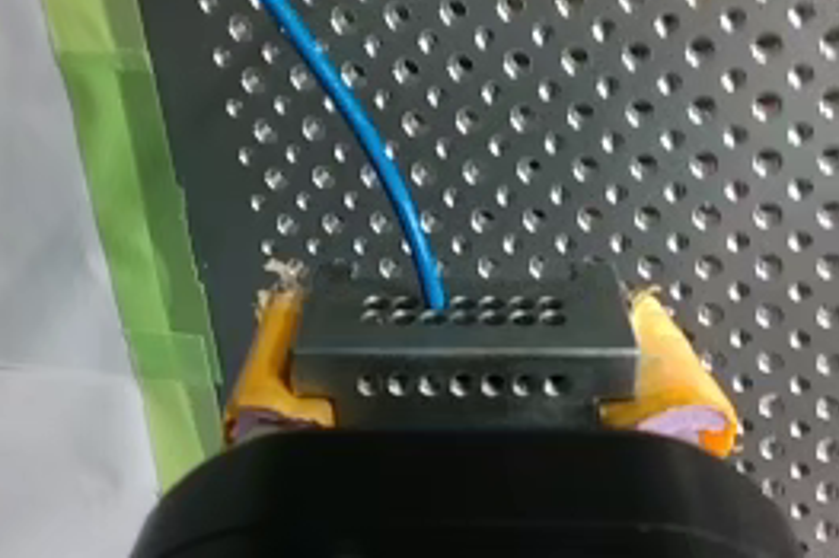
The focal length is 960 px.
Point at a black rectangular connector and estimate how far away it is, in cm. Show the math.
Pixel: (464, 345)
Opposite edges: (291, 347), (636, 347)
Size in the image = 636 − 291 = 345 px
Actual size ≈ 4.0 cm
Depth = focal length × actual size ÷ size in the image = 960 × 4.0 ÷ 345 = 11.1 cm
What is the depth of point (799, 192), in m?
0.321
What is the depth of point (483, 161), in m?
0.343
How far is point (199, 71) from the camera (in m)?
0.357
